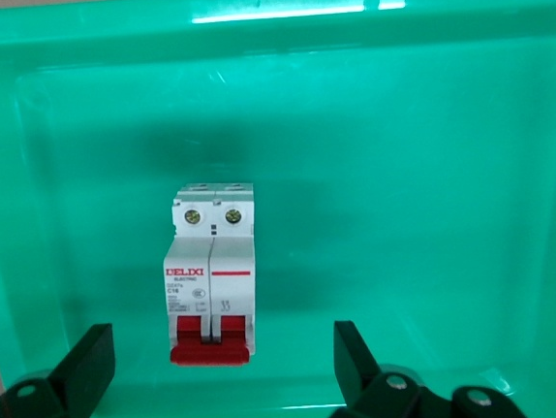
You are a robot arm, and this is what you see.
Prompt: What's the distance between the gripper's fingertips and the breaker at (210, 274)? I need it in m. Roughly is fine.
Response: 0.03 meters

